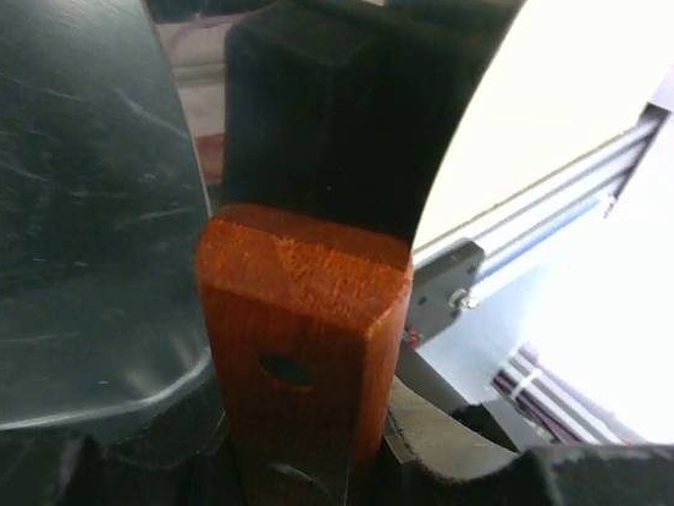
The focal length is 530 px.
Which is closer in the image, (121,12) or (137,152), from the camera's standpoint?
(121,12)

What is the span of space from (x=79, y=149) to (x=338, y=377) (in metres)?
0.092

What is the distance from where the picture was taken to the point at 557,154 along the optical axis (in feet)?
1.057

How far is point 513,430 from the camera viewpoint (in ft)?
0.713

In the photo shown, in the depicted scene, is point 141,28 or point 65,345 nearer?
point 141,28

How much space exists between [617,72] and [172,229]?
0.880 ft

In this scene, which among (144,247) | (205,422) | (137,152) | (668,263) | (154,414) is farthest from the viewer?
(668,263)

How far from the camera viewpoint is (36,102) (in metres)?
0.110

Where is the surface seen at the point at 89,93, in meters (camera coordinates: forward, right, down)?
(0.117, -0.055, -0.036)

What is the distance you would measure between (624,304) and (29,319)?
0.482m

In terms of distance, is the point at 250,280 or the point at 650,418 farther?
the point at 650,418

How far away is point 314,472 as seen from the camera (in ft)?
0.277

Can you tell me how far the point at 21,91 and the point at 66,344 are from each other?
0.081m

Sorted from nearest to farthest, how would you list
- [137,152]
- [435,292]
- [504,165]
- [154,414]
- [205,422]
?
[205,422]
[137,152]
[154,414]
[504,165]
[435,292]

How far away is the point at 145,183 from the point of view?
141 mm

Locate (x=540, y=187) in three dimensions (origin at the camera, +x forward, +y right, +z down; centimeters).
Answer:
(33.1, 12.4, -4.0)

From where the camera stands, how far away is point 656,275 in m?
0.445

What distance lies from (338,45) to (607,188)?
41.4 centimetres

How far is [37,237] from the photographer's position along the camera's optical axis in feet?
0.423

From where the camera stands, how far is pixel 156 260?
0.528ft

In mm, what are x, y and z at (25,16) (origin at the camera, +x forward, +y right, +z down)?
(99, -60, -45)

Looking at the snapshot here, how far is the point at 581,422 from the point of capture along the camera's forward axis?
54.0cm

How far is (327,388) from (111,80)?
0.090m
